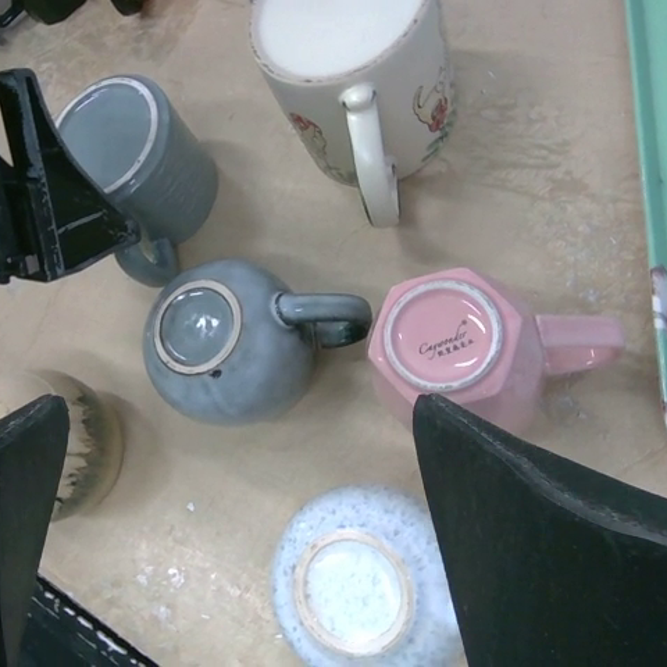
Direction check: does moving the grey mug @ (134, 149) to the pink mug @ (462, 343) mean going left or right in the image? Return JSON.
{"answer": "right"}

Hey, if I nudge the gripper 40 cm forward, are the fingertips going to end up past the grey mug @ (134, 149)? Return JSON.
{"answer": true}

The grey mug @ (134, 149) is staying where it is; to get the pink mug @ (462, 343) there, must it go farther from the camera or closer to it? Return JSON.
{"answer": "farther"}

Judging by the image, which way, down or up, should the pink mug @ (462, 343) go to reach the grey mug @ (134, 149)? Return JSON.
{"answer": "up"}

